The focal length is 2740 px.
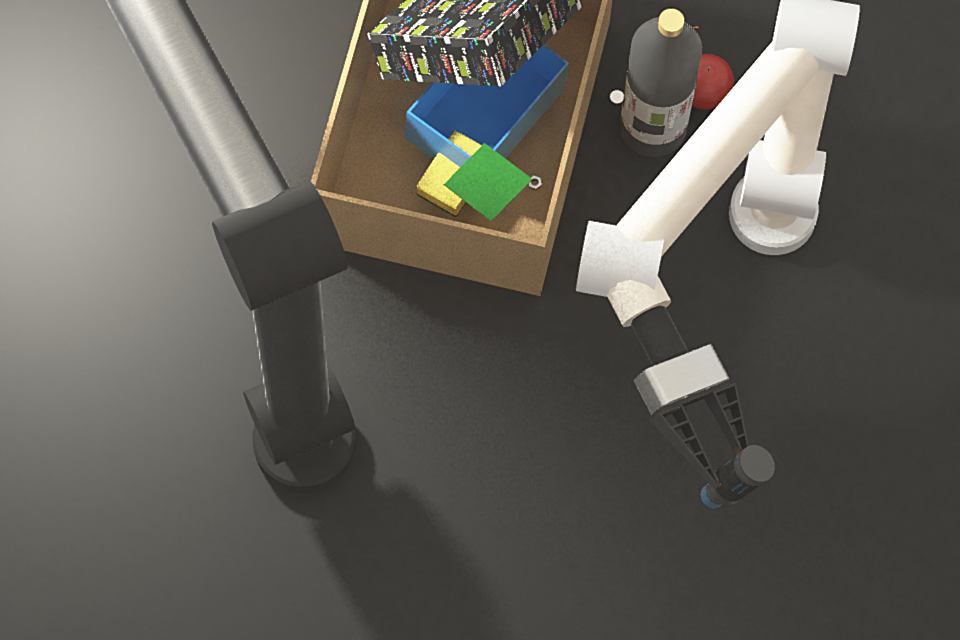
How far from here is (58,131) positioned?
3.58 metres

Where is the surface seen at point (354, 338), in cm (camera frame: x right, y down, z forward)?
(-16.0, 2.4, 348.5)

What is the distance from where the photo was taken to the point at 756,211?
3.49 m

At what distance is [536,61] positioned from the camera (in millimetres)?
3562

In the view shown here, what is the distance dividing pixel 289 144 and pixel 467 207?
249 mm

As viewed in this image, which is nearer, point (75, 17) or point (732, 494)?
point (732, 494)

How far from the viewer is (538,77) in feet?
11.76

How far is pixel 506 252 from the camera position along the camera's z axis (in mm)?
3395

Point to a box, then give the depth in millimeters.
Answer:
(465, 38), 3324 millimeters

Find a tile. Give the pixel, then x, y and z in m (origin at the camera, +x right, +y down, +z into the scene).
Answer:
(487, 182), at (0.009, -0.173, 3.437)

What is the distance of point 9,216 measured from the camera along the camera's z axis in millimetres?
3537

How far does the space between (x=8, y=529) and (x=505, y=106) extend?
83.8cm

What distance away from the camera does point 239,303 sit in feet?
11.48

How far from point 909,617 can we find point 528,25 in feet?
2.85

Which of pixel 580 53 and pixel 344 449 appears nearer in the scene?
pixel 344 449

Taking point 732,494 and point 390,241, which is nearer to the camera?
point 732,494

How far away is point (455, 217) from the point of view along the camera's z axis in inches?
139.39

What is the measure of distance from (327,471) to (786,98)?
725 mm

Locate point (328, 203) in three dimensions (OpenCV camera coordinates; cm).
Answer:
(-18.8, -14.4, 338.7)
